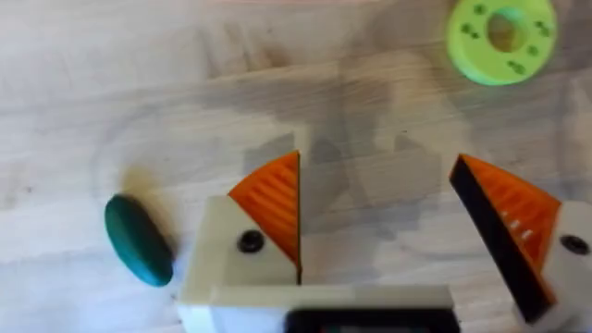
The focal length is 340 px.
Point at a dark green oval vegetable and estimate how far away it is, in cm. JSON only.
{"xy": [137, 238], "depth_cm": 29.1}
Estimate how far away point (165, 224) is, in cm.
30.9
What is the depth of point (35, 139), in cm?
30.1
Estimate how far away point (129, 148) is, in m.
0.305
